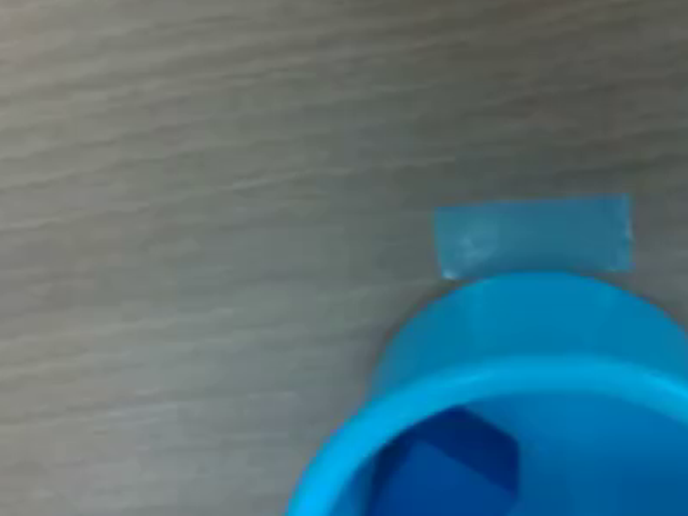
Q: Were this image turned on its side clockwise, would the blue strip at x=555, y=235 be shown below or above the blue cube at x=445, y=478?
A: below
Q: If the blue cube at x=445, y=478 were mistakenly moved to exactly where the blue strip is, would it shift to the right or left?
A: right
